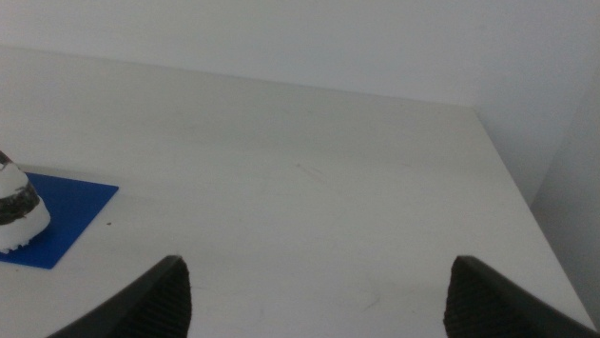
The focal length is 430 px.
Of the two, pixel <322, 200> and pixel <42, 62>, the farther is pixel <42, 62>.
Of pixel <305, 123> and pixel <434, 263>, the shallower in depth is pixel <434, 263>.
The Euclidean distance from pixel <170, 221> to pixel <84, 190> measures 0.09 m.
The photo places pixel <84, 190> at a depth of 0.38 m.
